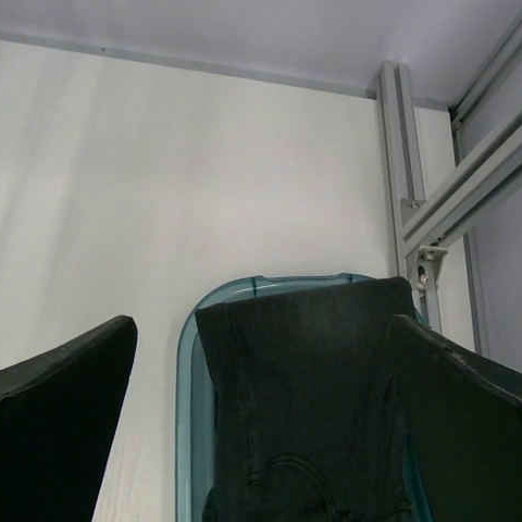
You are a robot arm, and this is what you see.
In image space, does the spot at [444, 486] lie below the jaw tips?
yes
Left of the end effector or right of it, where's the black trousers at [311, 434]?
right
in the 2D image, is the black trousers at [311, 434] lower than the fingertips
yes
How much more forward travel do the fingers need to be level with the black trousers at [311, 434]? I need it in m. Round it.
0.04 meters
